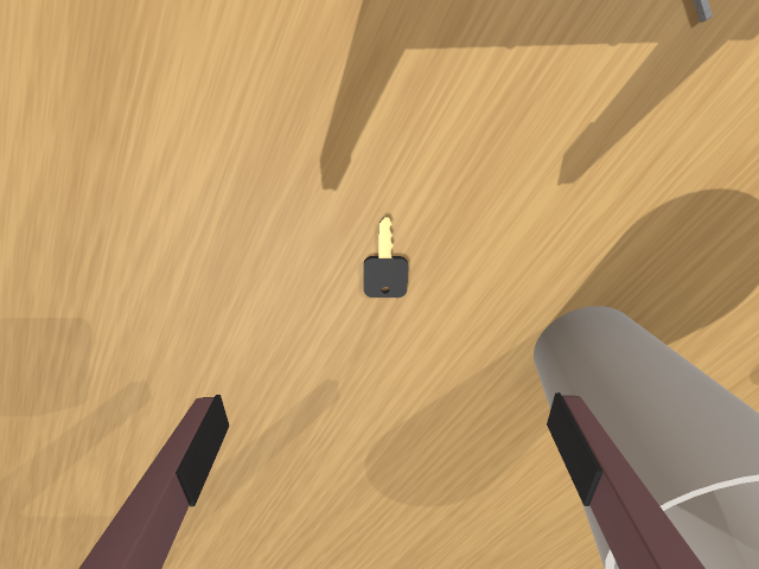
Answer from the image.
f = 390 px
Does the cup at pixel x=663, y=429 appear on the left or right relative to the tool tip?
Right
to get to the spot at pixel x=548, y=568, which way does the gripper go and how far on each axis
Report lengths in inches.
Right 5.5 in, then down 11.3 in, then forward 3.8 in
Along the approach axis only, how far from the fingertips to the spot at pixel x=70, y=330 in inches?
3.5 in
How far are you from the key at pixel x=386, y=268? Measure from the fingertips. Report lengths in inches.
3.4 in
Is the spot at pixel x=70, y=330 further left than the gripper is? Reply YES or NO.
YES
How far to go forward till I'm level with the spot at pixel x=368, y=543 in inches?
3.7 in
